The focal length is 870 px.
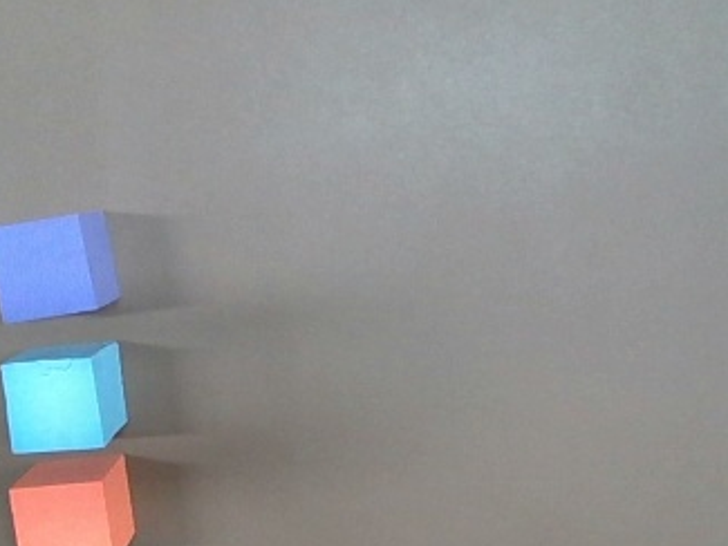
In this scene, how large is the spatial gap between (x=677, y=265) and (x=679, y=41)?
0.488 ft

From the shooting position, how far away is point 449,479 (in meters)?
0.619

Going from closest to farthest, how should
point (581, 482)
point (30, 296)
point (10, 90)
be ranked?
point (30, 296)
point (10, 90)
point (581, 482)

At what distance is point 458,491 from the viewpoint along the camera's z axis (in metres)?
0.620

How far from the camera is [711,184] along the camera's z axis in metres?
0.601

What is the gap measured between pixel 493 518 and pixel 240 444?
0.192 m

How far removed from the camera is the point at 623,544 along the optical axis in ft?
2.061

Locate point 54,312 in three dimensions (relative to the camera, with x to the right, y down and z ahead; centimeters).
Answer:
(-19.3, 2.5, 53.7)

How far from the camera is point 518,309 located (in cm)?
60.7

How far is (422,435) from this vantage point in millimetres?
615

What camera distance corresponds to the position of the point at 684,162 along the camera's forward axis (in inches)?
23.56

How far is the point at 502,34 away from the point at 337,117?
0.121 m

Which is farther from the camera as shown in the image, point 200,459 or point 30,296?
point 200,459

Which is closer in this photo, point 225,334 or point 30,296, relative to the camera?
point 30,296

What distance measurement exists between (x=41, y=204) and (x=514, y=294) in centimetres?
33.0

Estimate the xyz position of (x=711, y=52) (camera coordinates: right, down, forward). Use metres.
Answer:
(0.230, -0.145, 0.591)

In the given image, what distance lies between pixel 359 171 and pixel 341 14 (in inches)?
4.01

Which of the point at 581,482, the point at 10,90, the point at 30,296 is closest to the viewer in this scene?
the point at 30,296

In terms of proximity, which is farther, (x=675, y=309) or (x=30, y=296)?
(x=675, y=309)

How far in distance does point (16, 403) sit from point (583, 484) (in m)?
0.395

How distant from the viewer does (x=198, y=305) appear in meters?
0.601

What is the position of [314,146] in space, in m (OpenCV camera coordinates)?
(-0.034, -0.084, 0.591)

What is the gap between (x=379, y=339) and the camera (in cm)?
60.7
